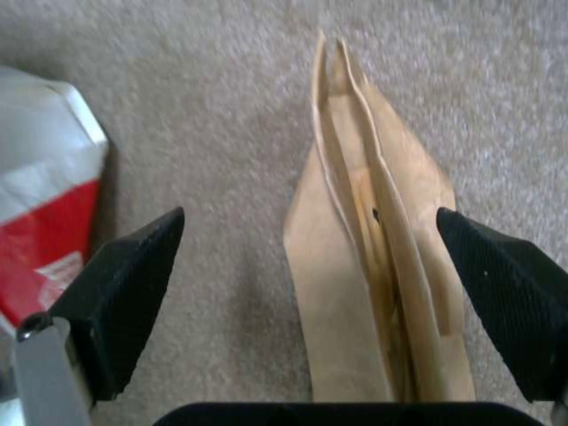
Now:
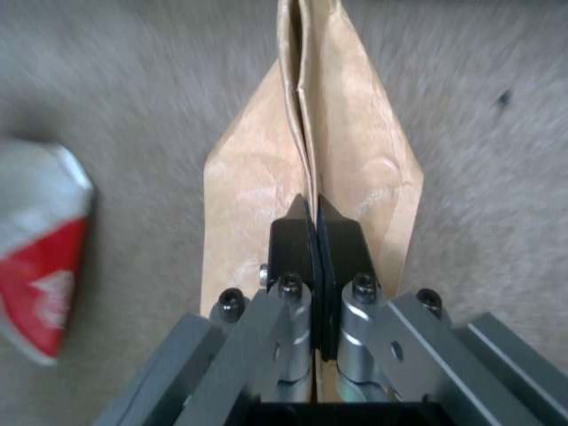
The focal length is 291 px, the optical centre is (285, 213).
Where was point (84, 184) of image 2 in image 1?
[96, 135]
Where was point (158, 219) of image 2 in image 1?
[192, 189]
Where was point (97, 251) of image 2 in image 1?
[112, 222]
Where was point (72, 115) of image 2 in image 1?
[82, 43]
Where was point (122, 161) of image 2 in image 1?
[146, 109]
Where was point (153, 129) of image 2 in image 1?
[188, 72]
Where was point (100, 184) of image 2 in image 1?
[116, 136]
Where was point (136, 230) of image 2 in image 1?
[163, 200]
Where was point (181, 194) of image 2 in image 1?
[223, 160]
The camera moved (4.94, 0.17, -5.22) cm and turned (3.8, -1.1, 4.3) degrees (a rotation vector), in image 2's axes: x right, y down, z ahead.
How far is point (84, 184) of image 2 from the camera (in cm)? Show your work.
Match in image 1: (96, 135)
Lens distortion: small, but non-square pixels can throw off triangulation
Depth ≈ 25.0 cm
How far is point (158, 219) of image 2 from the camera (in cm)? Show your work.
Match in image 1: (192, 189)
Lens distortion: small
Corrected for the turn = (192, 189) rotated by (-3.8, 1.1, -4.3) degrees = (198, 215)
Disparity in x = 198 − 158 = 40 px
Pixels from centre = 198 − 285 = -87 px
Depth = (focal length × move right − pixels from centre × move ahead) ÷ disparity = (291 × 4.94 − (-87) × (-5.22)) ÷ 40 = (1437.54 − 454.14) ÷ 40 = 983.4 ÷ 40 = 24.6 cm
